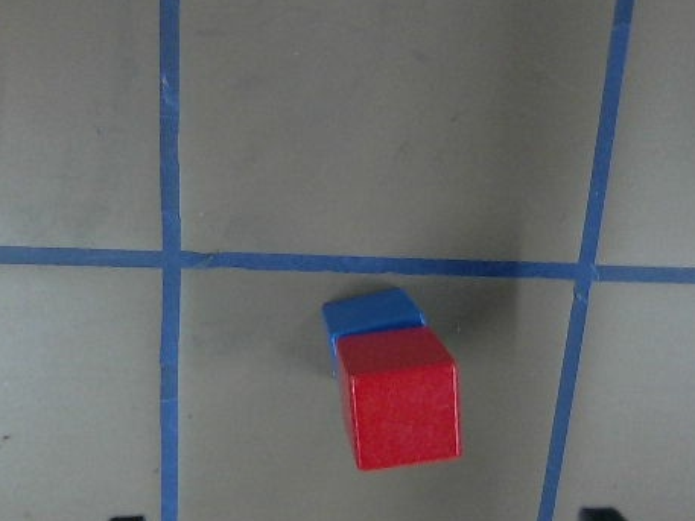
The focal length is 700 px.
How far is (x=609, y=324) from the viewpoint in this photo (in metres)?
0.432

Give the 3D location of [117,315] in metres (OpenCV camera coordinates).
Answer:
(-0.129, 0.031, 0.390)

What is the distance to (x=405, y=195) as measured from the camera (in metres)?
0.395

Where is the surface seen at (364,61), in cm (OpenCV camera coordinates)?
(0.9, -10.5, 37.4)

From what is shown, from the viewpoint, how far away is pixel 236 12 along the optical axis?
359 mm

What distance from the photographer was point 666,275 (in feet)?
1.405

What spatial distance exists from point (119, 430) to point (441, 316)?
0.201 meters

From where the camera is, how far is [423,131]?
388 mm

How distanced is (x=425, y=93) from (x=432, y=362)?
0.490 ft

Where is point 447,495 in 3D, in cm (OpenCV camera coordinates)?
(6.3, 14.9, 44.7)

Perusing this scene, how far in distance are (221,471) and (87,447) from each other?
0.080 metres

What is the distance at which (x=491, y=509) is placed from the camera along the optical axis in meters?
0.454

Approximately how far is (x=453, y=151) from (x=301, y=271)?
0.108 m

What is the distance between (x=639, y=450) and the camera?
457 mm

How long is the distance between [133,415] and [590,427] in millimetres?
281

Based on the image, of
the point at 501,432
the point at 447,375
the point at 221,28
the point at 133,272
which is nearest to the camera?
the point at 447,375

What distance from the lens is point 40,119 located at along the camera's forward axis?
359 millimetres

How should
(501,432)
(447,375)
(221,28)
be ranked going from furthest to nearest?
(501,432)
(221,28)
(447,375)

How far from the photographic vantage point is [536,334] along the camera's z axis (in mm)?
427

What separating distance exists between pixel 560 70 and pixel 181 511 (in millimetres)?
338

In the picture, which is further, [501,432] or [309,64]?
[501,432]

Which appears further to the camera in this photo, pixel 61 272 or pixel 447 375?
pixel 61 272
